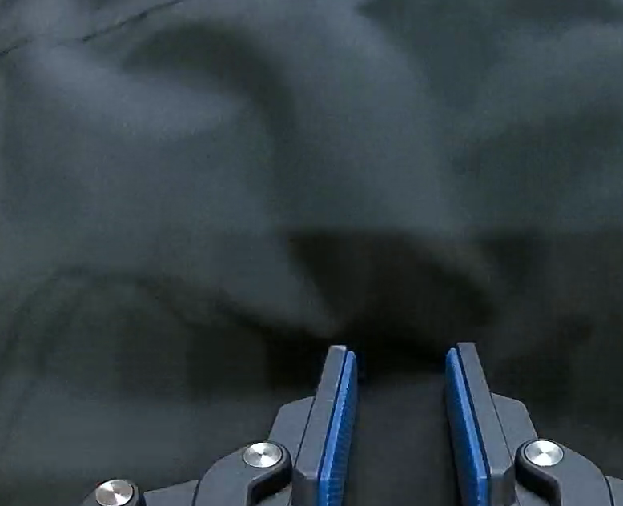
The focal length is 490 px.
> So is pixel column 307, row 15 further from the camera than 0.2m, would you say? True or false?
False
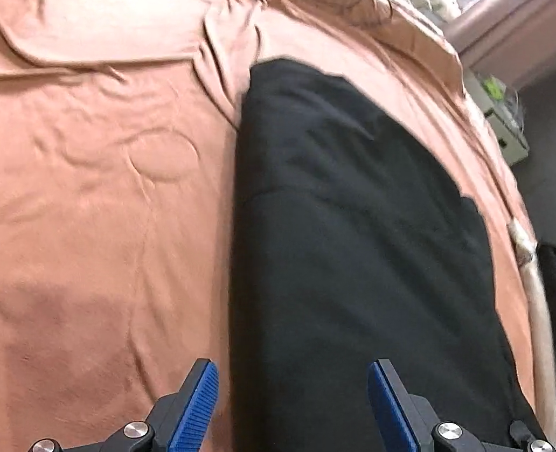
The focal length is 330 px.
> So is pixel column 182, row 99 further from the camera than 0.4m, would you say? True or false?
False
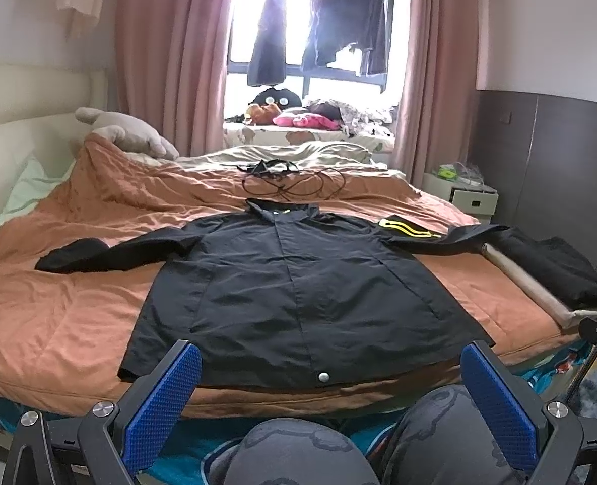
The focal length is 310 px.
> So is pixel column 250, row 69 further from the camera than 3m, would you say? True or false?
False
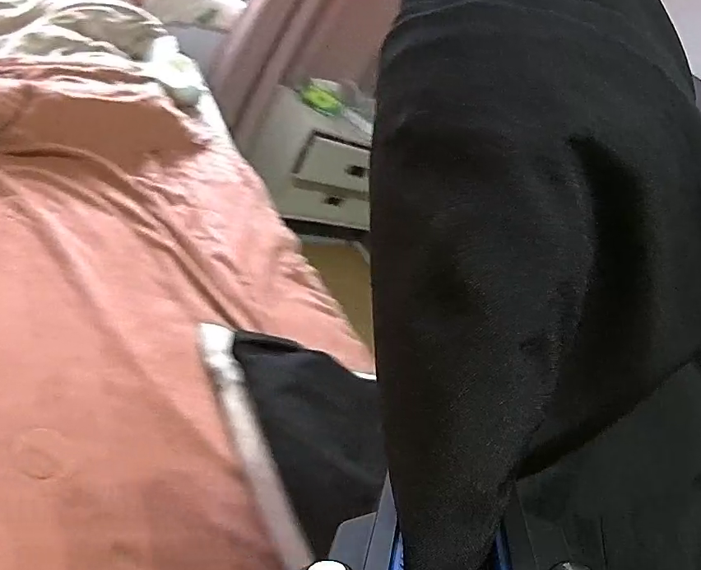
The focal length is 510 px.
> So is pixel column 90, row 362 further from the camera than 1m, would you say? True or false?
False
